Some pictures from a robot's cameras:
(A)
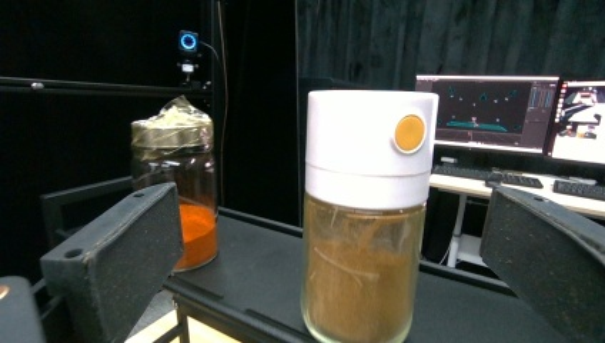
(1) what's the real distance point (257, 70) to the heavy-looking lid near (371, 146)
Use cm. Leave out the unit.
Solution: 126.7
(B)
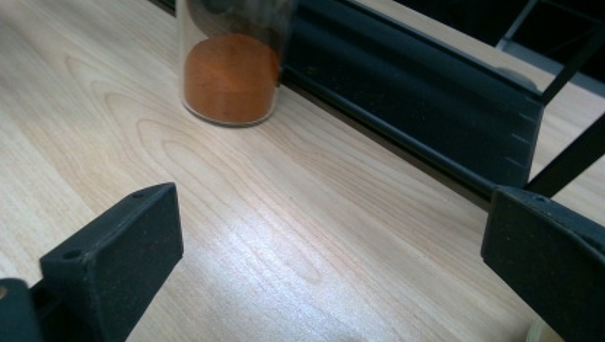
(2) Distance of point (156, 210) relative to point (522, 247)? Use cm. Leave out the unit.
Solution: 9.2
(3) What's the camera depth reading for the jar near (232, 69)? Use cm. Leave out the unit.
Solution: 22.6
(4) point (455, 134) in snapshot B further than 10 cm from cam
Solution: Yes
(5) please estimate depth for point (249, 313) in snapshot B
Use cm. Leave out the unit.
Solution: 16.2
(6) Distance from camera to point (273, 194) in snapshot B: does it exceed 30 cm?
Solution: No
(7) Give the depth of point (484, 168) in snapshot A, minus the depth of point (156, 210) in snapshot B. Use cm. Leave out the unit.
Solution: 173.9
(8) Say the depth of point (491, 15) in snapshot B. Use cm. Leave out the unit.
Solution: 135.8
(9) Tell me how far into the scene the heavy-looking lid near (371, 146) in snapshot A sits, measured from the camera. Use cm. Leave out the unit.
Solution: 12.2
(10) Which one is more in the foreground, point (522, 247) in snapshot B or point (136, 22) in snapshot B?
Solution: point (522, 247) in snapshot B
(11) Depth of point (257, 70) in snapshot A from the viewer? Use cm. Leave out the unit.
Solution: 130.1
